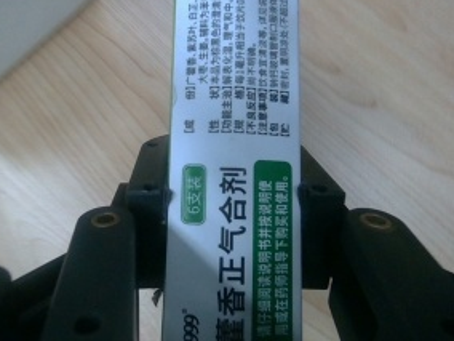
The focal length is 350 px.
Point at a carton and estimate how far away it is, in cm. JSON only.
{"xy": [238, 77], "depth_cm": 8.2}
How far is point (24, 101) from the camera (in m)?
0.235
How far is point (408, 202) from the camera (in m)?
0.223
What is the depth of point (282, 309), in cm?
7.4
